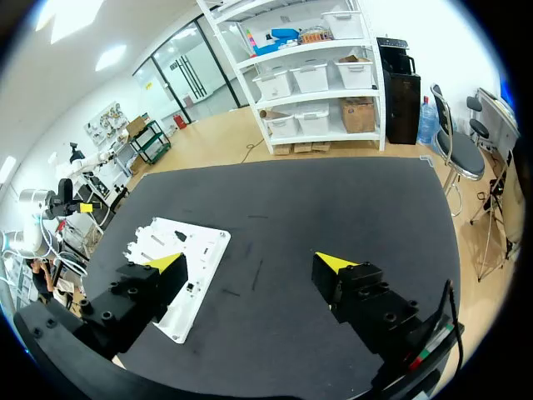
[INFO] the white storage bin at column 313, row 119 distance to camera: 130.7 cm
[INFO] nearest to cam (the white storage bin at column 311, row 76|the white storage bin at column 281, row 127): the white storage bin at column 311, row 76
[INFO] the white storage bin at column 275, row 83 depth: 118.9 cm
